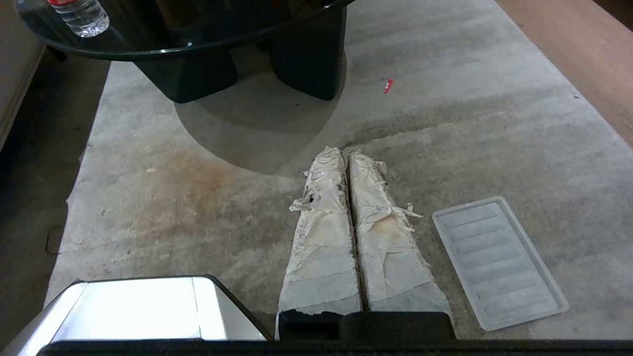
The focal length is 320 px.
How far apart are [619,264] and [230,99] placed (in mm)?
1113

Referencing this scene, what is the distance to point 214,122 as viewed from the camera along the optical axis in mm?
1016

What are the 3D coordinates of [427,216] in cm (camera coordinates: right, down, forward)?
(27.0, 8.6, 77.0)

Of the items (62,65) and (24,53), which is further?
(62,65)

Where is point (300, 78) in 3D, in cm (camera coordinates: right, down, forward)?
(-4.9, -31.7, 98.3)

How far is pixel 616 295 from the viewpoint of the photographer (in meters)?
0.64

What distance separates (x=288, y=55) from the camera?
3.050ft

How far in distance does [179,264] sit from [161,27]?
53.2 cm

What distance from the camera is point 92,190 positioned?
3.054 ft

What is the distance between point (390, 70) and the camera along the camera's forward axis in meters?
1.05

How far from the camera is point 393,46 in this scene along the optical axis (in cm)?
111.9

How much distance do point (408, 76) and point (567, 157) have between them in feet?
1.64

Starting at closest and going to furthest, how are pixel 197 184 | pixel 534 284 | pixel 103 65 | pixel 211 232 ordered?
pixel 534 284
pixel 211 232
pixel 197 184
pixel 103 65

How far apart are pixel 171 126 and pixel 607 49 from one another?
1432mm

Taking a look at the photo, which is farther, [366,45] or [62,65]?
[62,65]

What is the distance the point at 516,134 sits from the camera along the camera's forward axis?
866 mm

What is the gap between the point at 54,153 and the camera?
1.03 m
